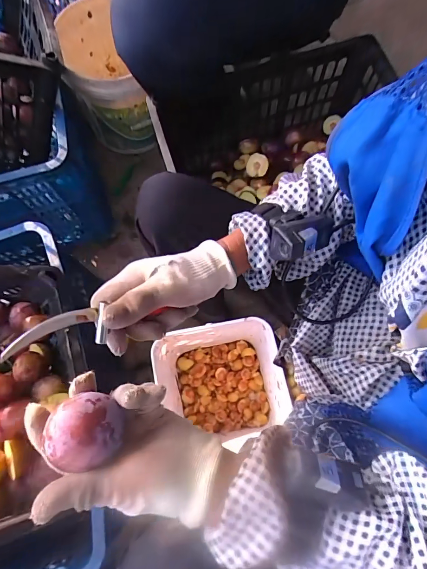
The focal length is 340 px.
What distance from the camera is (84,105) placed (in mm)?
798

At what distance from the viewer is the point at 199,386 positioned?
2.511 ft

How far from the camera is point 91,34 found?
0.842 metres

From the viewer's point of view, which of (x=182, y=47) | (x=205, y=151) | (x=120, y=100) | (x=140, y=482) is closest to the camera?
(x=140, y=482)

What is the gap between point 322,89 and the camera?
31.74 inches

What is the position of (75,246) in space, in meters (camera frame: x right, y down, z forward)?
(-0.367, -0.102, 0.894)

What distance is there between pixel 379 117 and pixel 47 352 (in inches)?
20.65

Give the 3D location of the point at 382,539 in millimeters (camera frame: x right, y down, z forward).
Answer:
(129, 195, 256)

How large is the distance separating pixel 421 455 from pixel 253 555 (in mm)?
226

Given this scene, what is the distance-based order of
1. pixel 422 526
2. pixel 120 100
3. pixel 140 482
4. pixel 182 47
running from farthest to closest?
pixel 120 100 → pixel 182 47 → pixel 422 526 → pixel 140 482

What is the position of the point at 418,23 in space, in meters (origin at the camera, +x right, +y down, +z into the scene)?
(0.694, -0.885, 1.138)

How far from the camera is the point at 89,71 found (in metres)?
0.968

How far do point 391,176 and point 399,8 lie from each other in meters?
1.381

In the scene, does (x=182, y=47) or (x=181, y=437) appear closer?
(x=181, y=437)

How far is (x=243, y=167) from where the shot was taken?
87.6 cm

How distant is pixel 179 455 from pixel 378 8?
156.1cm

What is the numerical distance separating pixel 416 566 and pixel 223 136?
0.841m

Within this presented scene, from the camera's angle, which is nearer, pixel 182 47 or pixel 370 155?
pixel 370 155

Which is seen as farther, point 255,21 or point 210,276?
point 255,21

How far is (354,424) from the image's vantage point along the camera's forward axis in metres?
0.411

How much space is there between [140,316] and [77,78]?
0.678 meters

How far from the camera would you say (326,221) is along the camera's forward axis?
34.1 centimetres

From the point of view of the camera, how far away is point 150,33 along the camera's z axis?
54.0 cm
